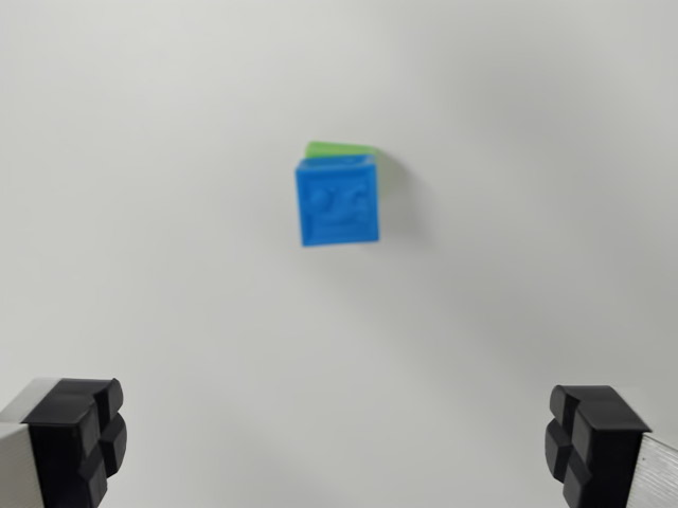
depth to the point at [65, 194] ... 46.1 centimetres
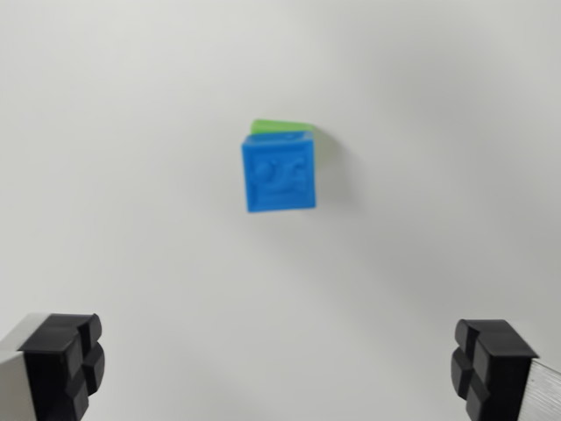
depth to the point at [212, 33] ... 40.2 centimetres
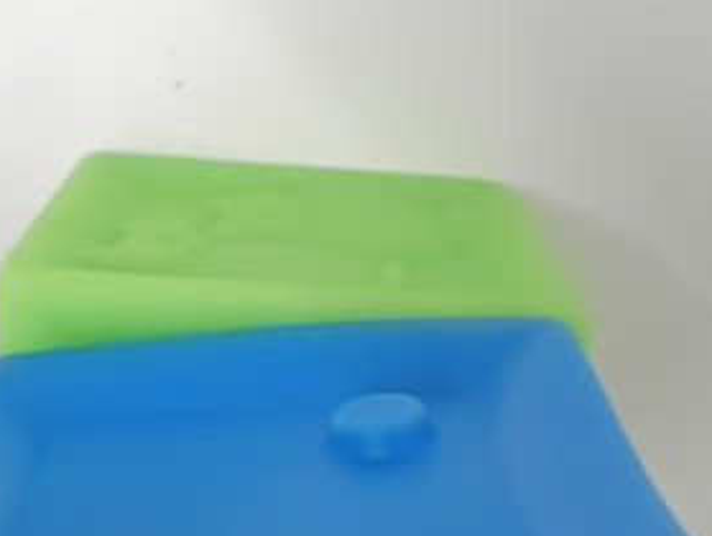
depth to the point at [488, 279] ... 12.4 centimetres
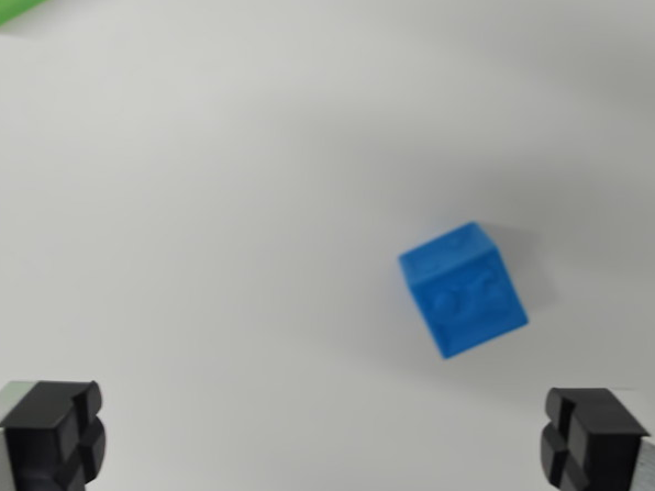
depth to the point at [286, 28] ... 32.1 centimetres
